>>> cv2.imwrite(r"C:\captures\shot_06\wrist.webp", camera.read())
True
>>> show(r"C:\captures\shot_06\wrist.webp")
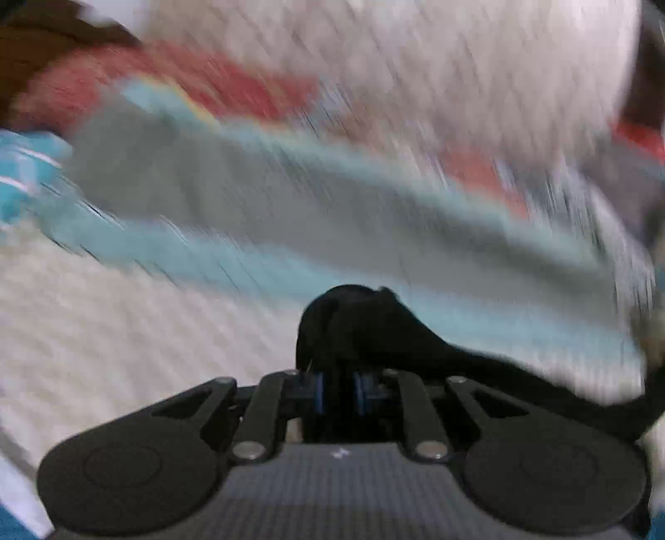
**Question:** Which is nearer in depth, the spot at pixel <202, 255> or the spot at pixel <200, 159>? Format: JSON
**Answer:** {"estimate": "spot at pixel <202, 255>"}

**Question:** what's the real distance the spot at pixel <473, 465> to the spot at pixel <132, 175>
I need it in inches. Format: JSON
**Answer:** {"estimate_in": 20.4}

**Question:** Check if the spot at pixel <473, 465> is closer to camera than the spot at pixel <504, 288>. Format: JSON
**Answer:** {"estimate": true}

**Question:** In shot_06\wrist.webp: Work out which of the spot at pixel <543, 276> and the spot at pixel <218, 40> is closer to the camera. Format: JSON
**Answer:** {"estimate": "spot at pixel <543, 276>"}

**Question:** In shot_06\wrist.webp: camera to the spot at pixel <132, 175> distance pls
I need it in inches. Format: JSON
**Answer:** {"estimate_in": 14.9}

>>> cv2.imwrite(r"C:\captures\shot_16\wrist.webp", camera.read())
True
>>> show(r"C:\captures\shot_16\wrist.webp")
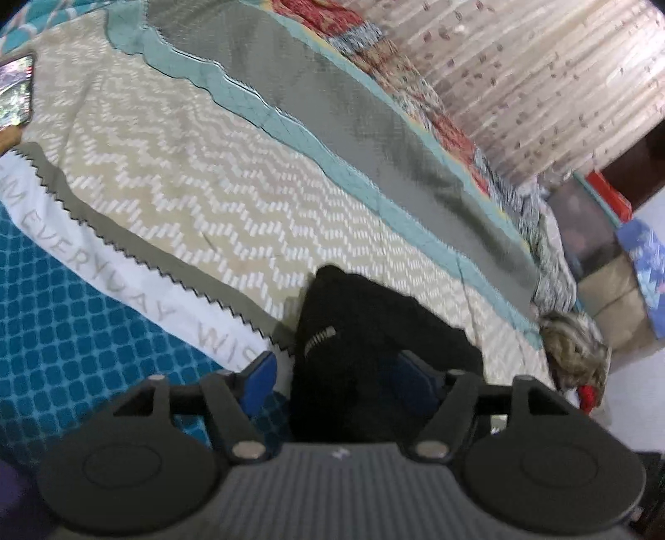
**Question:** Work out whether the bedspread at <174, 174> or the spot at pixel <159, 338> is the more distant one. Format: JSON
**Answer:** {"estimate": "bedspread at <174, 174>"}

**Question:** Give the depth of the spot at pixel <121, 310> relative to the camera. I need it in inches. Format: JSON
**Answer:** {"estimate_in": 5.3}

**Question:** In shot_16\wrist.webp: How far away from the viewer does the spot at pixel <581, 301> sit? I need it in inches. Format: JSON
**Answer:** {"estimate_in": 34.9}

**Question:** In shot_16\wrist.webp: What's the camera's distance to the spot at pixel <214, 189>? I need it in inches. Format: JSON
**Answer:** {"estimate_in": 9.1}

